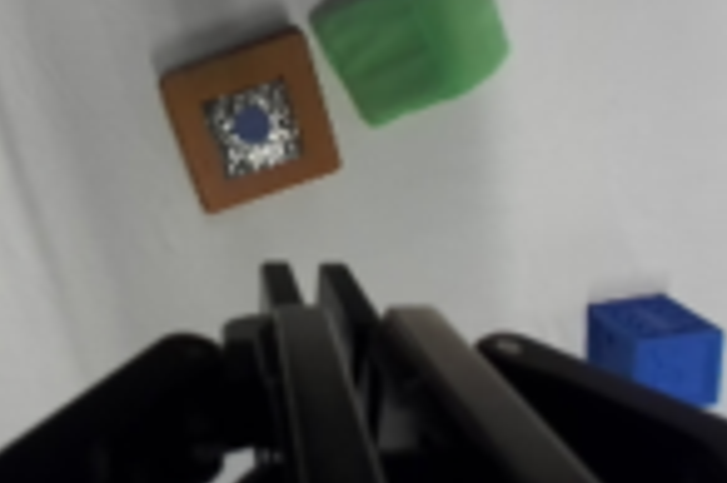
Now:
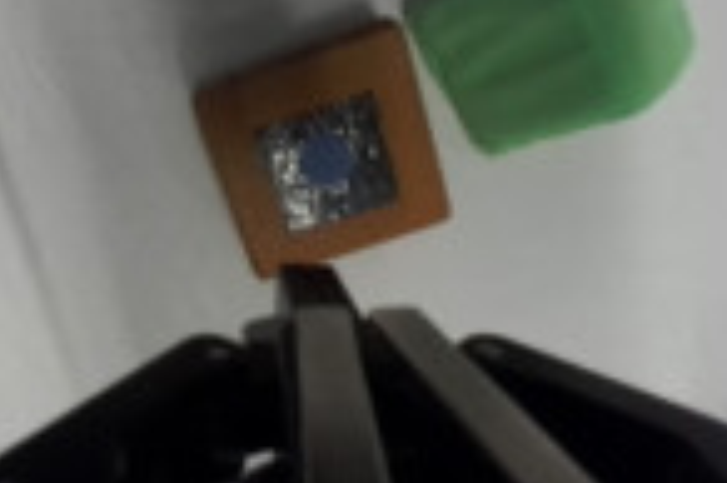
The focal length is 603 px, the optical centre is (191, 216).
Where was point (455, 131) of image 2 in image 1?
[348, 108]
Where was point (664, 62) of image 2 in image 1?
[479, 59]
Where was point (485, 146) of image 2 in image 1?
[369, 119]
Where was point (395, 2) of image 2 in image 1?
[304, 15]
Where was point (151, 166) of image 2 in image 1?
[128, 132]
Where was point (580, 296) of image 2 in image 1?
[443, 232]
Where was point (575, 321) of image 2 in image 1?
[440, 251]
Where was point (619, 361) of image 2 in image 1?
[474, 282]
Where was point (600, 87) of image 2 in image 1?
[436, 75]
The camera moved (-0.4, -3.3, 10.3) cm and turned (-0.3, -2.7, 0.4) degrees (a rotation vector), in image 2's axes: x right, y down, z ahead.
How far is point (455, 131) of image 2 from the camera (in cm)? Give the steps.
Same point in image 1: (348, 108)
Lens distortion: small
Corrected for the turn = (348, 108) rotated by (0.3, 2.7, -0.4) degrees = (378, 102)
Parallax in x = 378 - 455 = -77 px
Pixels from centre = 378 - 191 = 187 px
Depth = (focal length × move right - pixels from centre × move ahead) / parallax = (603 × (-0.4) - 187 × 10.3) / (-77) = (-241.2 - 1926.1) / (-77) = -2167.3 / (-77) = 28.1 cm
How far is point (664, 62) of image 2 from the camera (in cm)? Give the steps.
Same point in image 1: (479, 59)
Lens distortion: small
Corrected for the turn = (479, 59) rotated by (0.3, 2.7, -0.4) degrees = (514, 50)
Parallax in x = 514 - 664 = -150 px
Pixels from centre = 514 - 191 = 323 px
Depth = (focal length × move right - pixels from centre × move ahead) / parallax = (603 × (-0.4) - 323 × 10.3) / (-150) = (-241.2 - 3326.9) / (-150) = -3568.1 / (-150) = 23.8 cm
